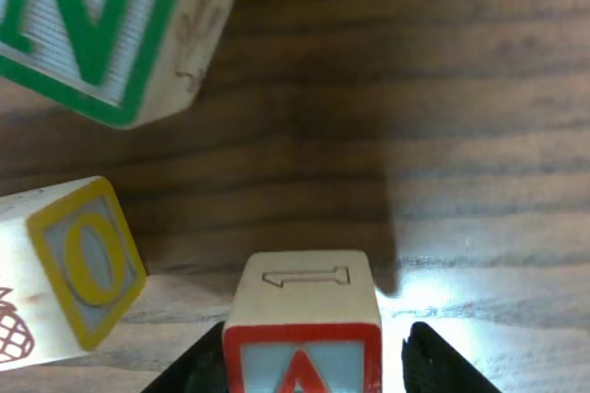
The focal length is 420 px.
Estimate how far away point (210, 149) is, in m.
0.095
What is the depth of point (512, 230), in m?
0.101
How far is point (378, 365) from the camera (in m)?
0.078
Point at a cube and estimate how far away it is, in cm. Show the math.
Location: (304, 326)
Endpoints: (224, 340), (381, 340)
Apparent size = 381 − 224 = 157 px
True size ≈ 2.9 cm
Depth = focal length × true size ÷ apparent size = 420 × 2.9 ÷ 157 = 7.8 cm
